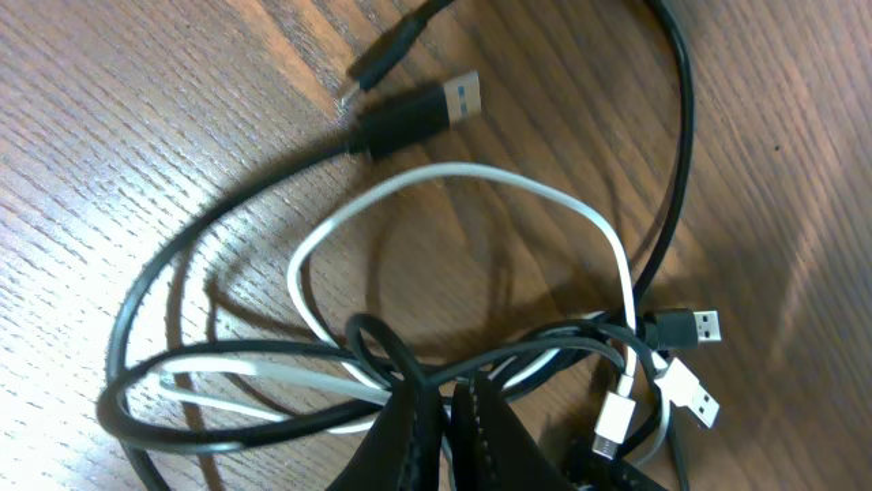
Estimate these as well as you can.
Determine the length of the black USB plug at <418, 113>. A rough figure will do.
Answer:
The maximum extent of the black USB plug at <418, 113> is roughly 4 cm.
